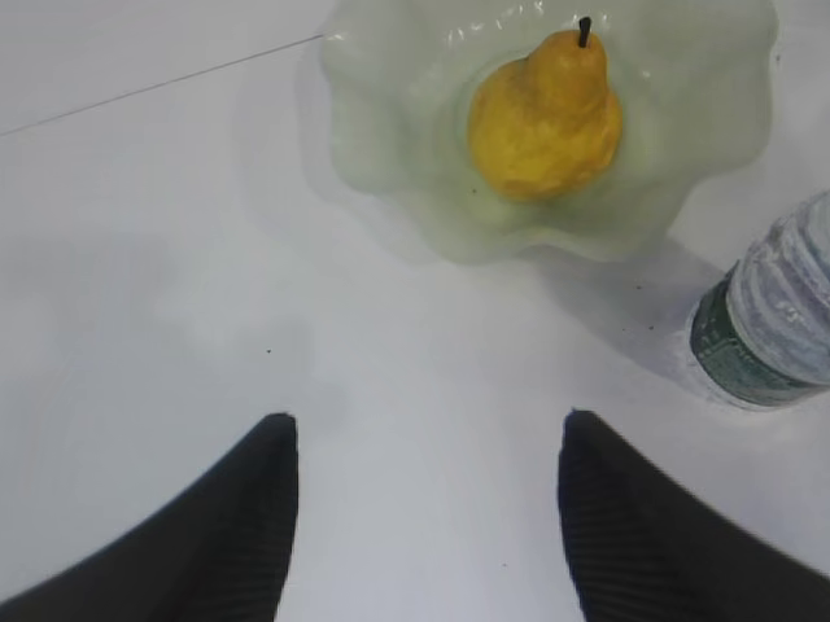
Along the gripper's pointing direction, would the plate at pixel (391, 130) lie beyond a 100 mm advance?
Yes
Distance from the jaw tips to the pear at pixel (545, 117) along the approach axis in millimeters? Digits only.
192
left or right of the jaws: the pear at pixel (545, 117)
right
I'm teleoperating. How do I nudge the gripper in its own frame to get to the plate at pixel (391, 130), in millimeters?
17 to the left, 30 up, 255 forward
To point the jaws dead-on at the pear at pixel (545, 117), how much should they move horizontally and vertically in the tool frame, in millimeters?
54 to the right, 43 up
